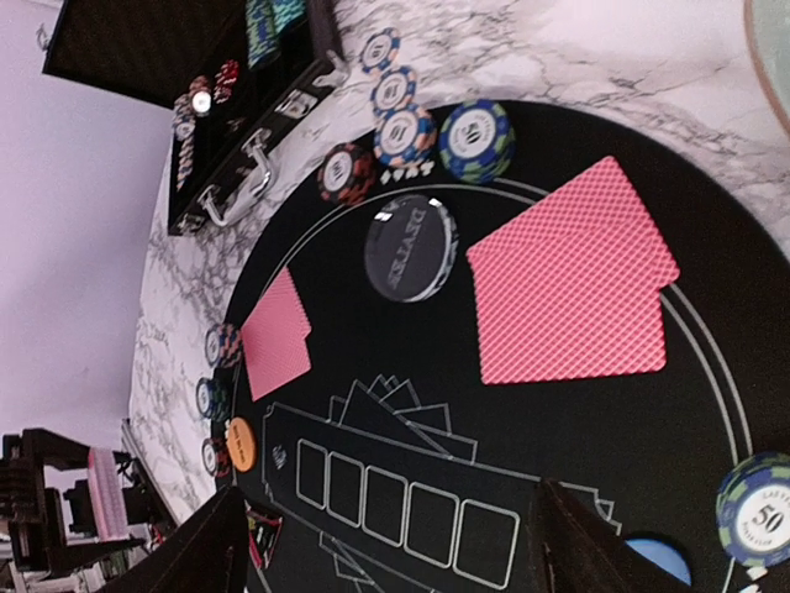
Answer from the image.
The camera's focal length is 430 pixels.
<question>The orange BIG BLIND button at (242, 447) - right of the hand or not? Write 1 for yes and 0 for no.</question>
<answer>0</answer>
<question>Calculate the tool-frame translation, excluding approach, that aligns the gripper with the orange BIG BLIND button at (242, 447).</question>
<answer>Left 127 millimeters and down 189 millimeters.</answer>
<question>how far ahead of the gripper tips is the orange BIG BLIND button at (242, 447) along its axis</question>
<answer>Roughly 193 millimeters.</answer>
